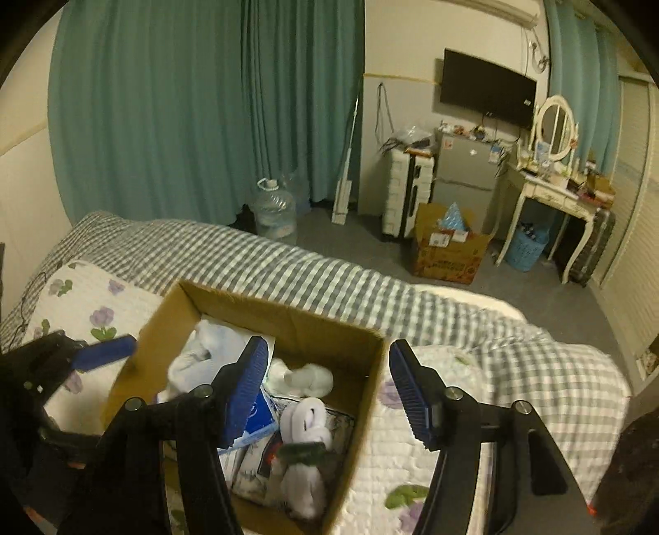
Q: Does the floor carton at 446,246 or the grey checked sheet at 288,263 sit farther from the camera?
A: The floor carton is the farther one.
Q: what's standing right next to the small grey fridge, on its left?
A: A white suitcase is standing to the left of the fridge.
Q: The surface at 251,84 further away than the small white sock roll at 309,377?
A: yes
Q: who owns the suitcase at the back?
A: Can't tell who owns it from the photo.
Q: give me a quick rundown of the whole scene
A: It's a bedroom seen over a bed with grey checked and floral bedding, with dark gripper arms with blue pads at the bottom of the frame. An open cardboard box of mixed items sits on the bed. Behind it are teal curtains, a wall-mounted TV, a small fridge, a suitcase and a white dressing table with a mirror.
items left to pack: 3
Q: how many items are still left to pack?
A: There are 3 items left to pack.
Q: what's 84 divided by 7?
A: 12
